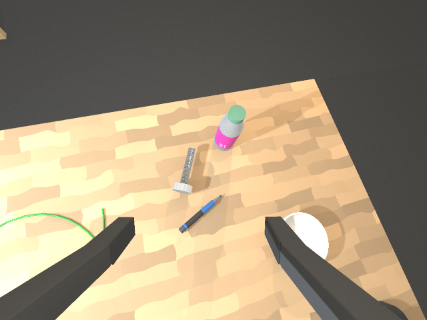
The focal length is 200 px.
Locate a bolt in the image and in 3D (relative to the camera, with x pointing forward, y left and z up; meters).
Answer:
(185, 174), at (0.407, 0.056, -0.029)

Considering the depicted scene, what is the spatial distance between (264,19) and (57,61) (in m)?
1.767

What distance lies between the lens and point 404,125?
1.733 metres

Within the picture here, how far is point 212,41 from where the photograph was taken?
1717 millimetres

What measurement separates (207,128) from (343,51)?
2.107 metres

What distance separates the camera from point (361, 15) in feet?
6.813

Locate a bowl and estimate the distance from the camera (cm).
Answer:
(309,232), 42.5 cm

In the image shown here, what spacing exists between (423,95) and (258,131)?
2.358 meters

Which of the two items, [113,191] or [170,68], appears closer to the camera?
[113,191]

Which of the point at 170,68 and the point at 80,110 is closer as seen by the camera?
the point at 80,110

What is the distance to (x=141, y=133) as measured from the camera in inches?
17.59

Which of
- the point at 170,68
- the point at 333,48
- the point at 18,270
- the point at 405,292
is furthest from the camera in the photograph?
the point at 333,48

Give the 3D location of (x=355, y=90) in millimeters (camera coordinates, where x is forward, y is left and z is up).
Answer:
(1773, -1247, 613)

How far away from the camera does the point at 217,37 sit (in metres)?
1.740

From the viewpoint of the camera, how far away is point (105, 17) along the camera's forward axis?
1.642 metres

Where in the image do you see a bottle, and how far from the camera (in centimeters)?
(230, 128), 36.1 centimeters

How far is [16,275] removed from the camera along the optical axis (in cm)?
34.5

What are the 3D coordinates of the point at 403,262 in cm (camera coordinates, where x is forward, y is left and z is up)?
(138.6, -131.1, -70.5)

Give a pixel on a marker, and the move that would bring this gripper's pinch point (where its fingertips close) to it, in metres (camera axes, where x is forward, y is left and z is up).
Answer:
(198, 214), offset (0.277, 0.021, -0.069)

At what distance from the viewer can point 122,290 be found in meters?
0.359

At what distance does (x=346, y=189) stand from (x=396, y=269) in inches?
7.51
